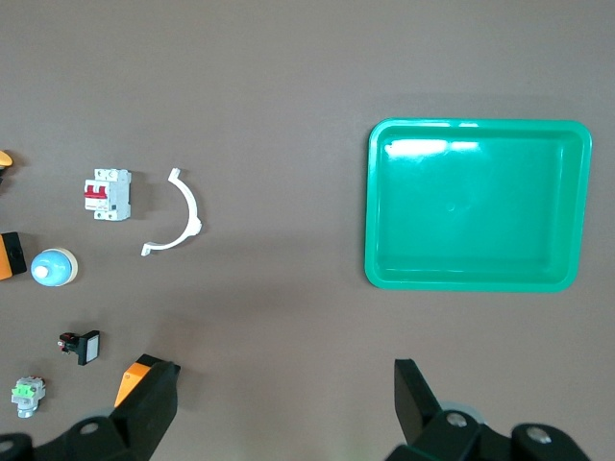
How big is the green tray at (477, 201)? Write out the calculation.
True size: about 32.8 cm
Edges: (367, 202), (583, 207)
Size in pixels = sqrt((583 - 367)^2 + (207 - 202)^2) = 216 px
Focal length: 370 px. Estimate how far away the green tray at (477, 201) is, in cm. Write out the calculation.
Distance = focal length * true size / size in pixels = 370 * 32.8 / 216 = 56.2 cm
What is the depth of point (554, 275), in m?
0.588
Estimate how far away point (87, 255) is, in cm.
62.4
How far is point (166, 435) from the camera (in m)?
0.668
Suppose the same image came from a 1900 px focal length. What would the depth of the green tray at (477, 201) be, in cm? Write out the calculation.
Distance = focal length * true size / size in pixels = 1900 * 32.8 / 216 = 288.5 cm
